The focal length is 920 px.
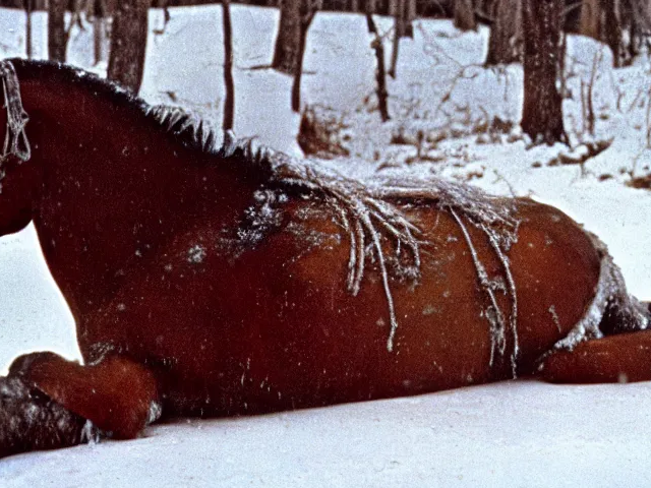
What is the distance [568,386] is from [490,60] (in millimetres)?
16447

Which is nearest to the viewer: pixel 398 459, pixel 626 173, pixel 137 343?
pixel 398 459

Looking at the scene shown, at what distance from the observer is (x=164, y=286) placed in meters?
3.70

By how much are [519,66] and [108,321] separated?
17.1m

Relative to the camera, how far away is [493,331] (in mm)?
4136

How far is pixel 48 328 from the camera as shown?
6.61 meters

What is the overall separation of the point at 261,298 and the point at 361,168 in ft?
35.4

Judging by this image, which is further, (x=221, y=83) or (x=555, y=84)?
(x=221, y=83)

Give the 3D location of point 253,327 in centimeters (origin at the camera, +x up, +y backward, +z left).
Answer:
(-34, -368, 29)

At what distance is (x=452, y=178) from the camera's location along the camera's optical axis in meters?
10.9

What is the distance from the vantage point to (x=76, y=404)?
10.5 feet

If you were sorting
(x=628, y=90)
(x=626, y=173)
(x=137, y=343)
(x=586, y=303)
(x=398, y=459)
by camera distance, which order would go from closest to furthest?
1. (x=398, y=459)
2. (x=137, y=343)
3. (x=586, y=303)
4. (x=626, y=173)
5. (x=628, y=90)

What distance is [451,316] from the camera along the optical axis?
4.00 meters

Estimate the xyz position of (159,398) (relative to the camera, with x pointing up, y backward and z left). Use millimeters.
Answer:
(-599, -3595, 646)

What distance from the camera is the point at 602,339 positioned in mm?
4252

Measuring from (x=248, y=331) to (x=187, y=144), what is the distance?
902 mm

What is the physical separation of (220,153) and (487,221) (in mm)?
1302

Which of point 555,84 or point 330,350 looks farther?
point 555,84

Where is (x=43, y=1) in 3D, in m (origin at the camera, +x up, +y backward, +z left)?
(7.42, -28.32, 8.63)

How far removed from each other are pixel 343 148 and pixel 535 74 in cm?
431

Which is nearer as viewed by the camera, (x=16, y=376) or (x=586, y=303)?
(x=16, y=376)

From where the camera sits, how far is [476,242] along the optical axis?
4.23 m

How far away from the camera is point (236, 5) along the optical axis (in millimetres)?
25433
